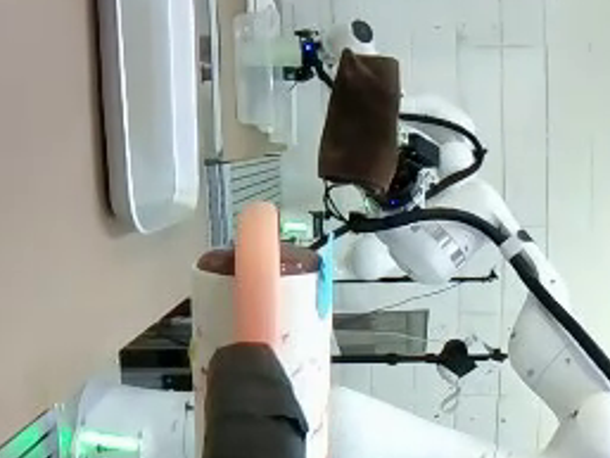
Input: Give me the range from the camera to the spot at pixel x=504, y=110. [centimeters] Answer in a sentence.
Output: The estimated depth of the spot at pixel x=504, y=110 from the camera is 364.1 cm.
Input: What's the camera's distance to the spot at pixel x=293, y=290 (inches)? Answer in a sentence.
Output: The depth of the spot at pixel x=293, y=290 is 8.7 in.
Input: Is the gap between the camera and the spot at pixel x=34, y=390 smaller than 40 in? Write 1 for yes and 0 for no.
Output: 1
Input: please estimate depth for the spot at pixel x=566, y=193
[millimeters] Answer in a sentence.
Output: The estimated depth of the spot at pixel x=566, y=193 from the camera is 3646 mm.
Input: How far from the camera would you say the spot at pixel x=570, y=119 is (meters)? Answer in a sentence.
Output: The spot at pixel x=570, y=119 sits 3.605 m from the camera.
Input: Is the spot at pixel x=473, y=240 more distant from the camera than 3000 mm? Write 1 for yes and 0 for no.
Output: 0
